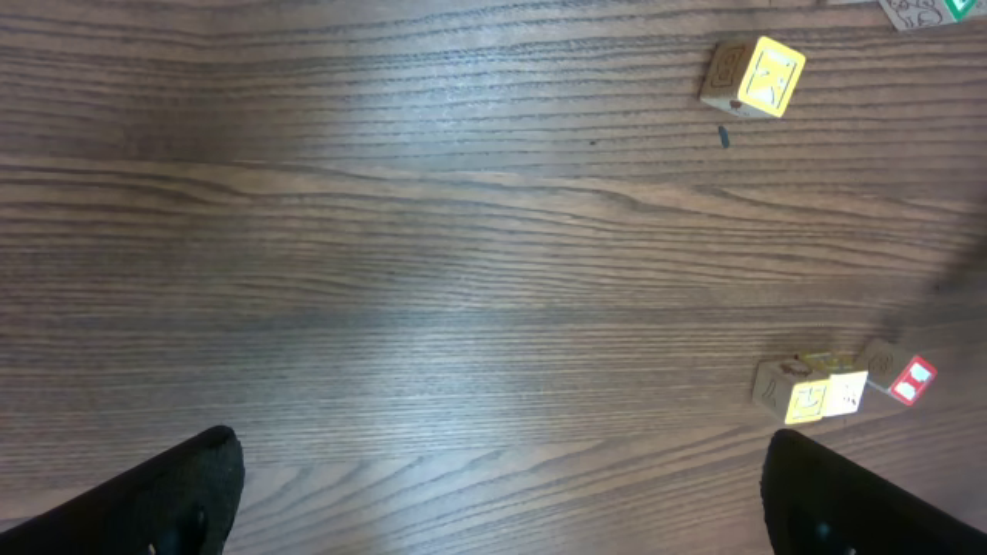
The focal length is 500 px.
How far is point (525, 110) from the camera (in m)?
0.24
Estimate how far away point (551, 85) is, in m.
0.24
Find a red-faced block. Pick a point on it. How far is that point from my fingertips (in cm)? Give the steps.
Where the fingertips would meet: pixel (490, 456), depth: about 9.5 cm
Red-faced block: pixel (902, 372), depth: about 33.3 cm
Ahead = object depth - fingertip depth = 33.3 - 9.5 = 23.8 cm
Right of the fingertips: about 27.5 cm
Down from the fingertips: about 2.9 cm
Straight-line distance = sqrt(ahead^2 + right^2 + down^2) = sqrt(23.8^2 + 27.5^2 + 2.9^2) = 36.5 cm
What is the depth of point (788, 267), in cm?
31.5
